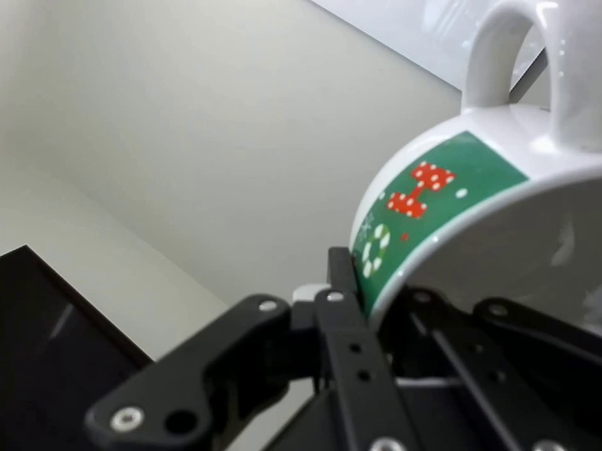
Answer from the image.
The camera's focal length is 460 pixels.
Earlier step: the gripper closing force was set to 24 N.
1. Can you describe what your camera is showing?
A white mug with a festive green printed band is tilted at the black gripper's jaws, with a pale surface behind it and a dark object at the left edge.
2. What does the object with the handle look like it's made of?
Glazed ceramic
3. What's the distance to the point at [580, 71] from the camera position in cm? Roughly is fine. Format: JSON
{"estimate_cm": 11}
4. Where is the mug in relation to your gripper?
Between the gripper's black jaws
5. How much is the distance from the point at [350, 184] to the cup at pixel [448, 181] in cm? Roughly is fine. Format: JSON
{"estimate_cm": 112}
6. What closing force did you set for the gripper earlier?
I set the gripper closing force to 24 N.
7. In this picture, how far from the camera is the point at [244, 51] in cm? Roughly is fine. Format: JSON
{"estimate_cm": 120}
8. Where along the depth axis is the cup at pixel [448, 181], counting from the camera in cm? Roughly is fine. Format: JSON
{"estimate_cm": 12}
